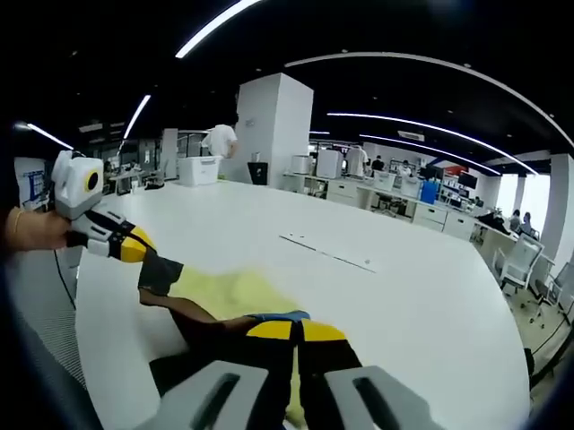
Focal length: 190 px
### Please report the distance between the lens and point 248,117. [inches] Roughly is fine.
106 in.

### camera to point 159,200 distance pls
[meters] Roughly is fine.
0.83 m.

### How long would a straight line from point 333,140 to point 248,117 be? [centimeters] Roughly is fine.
429 cm.

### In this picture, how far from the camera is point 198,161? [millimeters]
1213 mm.

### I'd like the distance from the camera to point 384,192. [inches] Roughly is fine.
79 in.

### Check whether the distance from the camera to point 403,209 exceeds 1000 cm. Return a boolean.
False

